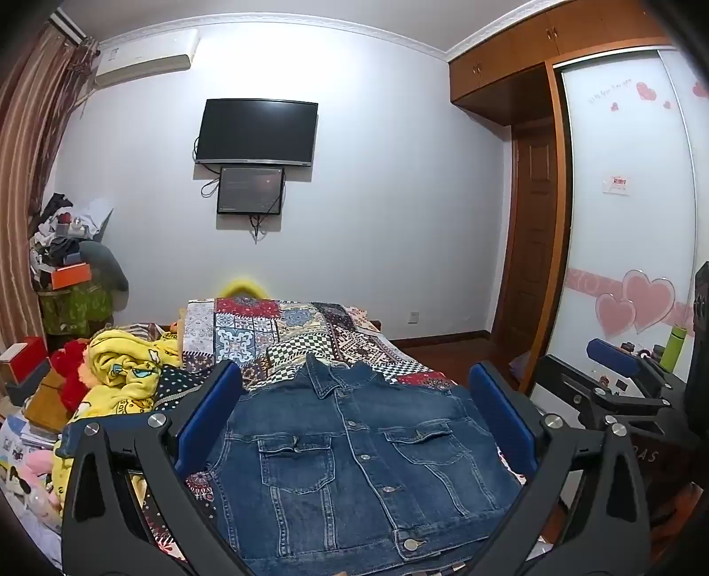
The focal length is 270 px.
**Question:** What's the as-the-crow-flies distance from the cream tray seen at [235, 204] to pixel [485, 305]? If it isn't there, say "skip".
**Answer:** skip

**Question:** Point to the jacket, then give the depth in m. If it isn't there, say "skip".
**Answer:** [354, 461], 0.37 m

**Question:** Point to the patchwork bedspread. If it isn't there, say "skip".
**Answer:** [266, 336]

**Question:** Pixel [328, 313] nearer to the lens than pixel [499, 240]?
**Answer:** Yep.

